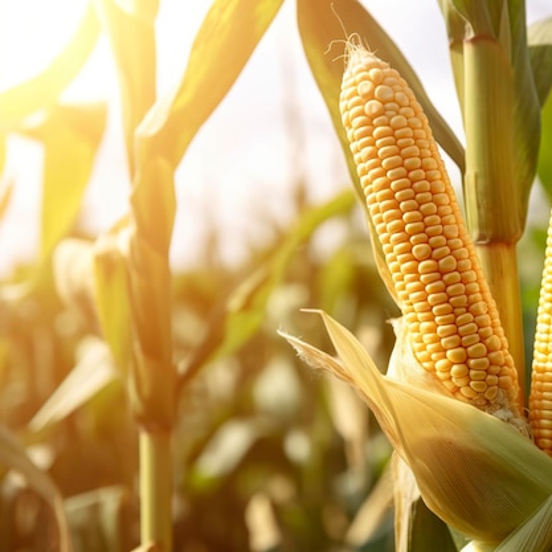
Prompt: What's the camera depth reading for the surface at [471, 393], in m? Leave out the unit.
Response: 0.620

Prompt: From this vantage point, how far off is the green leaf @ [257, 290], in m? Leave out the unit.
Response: 1.030

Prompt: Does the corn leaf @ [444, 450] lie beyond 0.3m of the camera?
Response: yes

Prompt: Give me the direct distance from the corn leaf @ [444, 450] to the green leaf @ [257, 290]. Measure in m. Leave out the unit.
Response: 0.448

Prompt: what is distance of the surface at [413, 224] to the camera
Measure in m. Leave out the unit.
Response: 0.604

